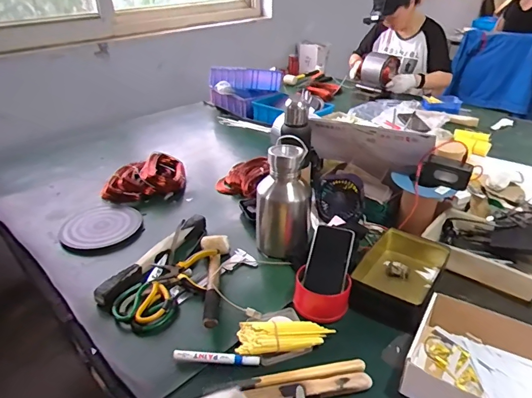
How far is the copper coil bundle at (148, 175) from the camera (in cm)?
118.3
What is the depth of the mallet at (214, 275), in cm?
82.9
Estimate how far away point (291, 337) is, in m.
0.685
